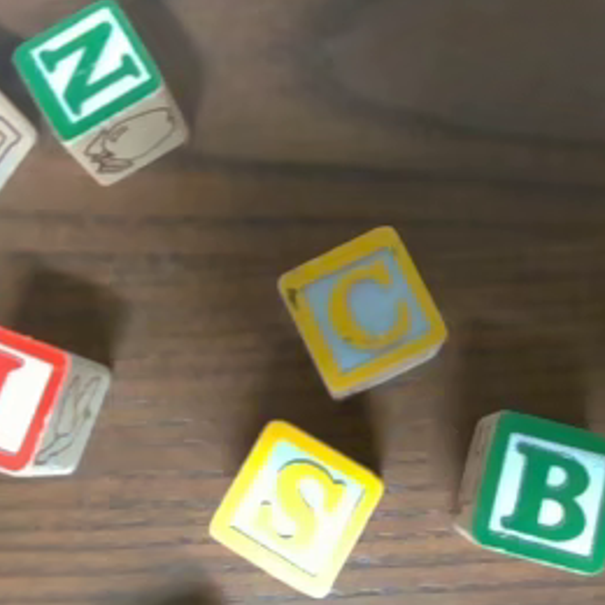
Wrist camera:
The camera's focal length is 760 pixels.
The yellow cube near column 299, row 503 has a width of 3.0 cm.
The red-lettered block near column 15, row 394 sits 17.4 cm from the camera.
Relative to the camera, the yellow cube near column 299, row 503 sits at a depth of 16.7 cm.
